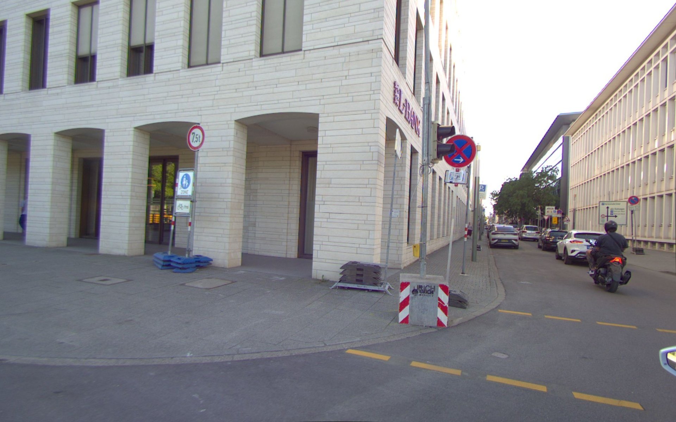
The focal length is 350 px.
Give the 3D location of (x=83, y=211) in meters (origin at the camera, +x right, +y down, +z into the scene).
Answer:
(-11.53, -0.08, 15.53)

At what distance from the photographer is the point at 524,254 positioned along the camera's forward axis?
1807cm

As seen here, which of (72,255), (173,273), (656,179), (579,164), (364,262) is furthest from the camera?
(579,164)

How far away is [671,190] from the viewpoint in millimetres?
23302

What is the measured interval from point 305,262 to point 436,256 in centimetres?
585

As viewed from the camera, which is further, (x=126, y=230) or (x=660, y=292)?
(x=126, y=230)

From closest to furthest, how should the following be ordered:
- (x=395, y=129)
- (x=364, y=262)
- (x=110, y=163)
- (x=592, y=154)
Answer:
1. (x=395, y=129)
2. (x=364, y=262)
3. (x=110, y=163)
4. (x=592, y=154)

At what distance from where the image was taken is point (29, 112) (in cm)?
1171

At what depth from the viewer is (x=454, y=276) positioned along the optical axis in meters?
8.91

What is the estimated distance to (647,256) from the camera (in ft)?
62.0

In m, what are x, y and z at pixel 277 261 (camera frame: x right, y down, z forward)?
(-1.92, 1.41, 10.58)

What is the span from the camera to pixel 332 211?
7.72 meters

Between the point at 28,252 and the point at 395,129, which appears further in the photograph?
the point at 28,252

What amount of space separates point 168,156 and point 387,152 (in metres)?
8.83

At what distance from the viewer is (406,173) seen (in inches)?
409

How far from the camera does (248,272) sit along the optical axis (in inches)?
323

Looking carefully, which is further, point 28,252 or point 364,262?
point 28,252

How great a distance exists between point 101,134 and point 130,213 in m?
2.52

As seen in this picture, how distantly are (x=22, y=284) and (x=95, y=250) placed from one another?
4.63 metres

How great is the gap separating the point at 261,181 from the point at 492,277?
7.82 meters

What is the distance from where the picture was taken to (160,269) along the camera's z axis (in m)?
8.25

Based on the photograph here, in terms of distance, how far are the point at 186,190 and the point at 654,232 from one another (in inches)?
1260

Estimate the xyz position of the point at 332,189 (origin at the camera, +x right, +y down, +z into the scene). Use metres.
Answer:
(-0.17, -0.53, 7.74)
